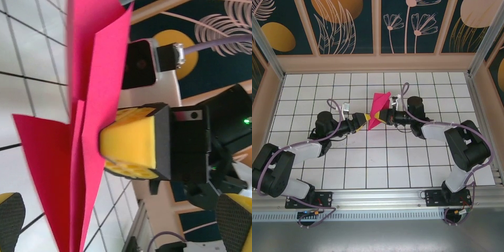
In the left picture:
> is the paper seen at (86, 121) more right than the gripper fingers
no
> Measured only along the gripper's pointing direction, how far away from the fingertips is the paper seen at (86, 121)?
1.4 in
